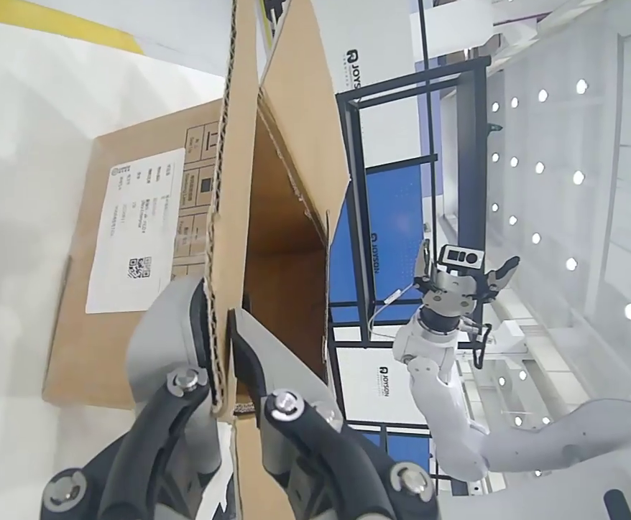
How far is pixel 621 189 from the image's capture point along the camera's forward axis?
4.560 metres

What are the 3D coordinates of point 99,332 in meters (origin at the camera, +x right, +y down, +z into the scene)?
(-0.151, 0.049, 0.215)

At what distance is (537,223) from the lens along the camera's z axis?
5.797m

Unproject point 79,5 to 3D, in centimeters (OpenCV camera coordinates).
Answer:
(-74.1, -82.6, 104.2)

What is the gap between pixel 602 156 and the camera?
477.1 cm

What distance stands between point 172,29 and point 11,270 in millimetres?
1778

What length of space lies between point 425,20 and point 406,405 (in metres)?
3.343

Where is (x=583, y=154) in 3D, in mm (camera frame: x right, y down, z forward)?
(3386, -1323, 5038)

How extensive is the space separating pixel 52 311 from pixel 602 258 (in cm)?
593.6

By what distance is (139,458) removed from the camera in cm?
6.1

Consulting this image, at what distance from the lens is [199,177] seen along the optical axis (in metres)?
0.248

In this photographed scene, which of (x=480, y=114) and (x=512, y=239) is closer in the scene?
(x=480, y=114)

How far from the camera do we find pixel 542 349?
505.6cm

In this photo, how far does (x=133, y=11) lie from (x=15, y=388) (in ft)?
5.272

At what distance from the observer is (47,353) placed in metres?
0.220

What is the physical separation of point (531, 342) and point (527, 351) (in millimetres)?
138

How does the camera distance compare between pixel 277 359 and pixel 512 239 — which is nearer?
pixel 277 359

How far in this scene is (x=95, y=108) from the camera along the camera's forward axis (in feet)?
0.988

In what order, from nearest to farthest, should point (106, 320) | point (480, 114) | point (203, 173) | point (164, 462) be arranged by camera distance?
point (164, 462)
point (106, 320)
point (203, 173)
point (480, 114)

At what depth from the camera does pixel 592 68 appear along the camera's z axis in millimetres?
4797

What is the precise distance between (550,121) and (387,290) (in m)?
3.940

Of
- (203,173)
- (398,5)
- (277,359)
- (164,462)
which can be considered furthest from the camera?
(398,5)

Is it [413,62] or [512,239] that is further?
[512,239]
